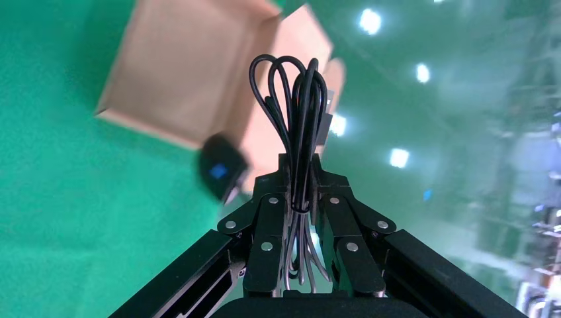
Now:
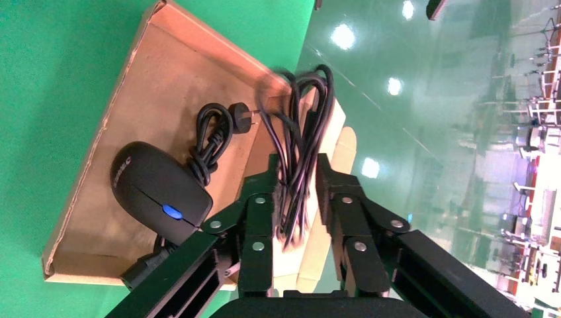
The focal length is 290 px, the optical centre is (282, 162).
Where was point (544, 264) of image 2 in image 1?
out of view
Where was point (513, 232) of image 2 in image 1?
[545, 224]
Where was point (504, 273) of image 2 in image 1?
[535, 266]
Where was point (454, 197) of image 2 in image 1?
[480, 185]
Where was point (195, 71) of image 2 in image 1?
out of view
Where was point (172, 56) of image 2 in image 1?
out of view
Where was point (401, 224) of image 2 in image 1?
on the gripper
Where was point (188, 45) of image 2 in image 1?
out of view
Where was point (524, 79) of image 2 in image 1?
out of view
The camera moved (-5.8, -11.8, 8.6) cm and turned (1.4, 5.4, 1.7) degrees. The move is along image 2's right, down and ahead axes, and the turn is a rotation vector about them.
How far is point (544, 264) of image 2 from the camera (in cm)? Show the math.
In image 1: out of view, so can't triangulate
Estimated depth: about 359.5 cm
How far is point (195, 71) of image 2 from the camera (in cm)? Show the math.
In image 1: out of view, so can't triangulate
Estimated depth: about 29.5 cm
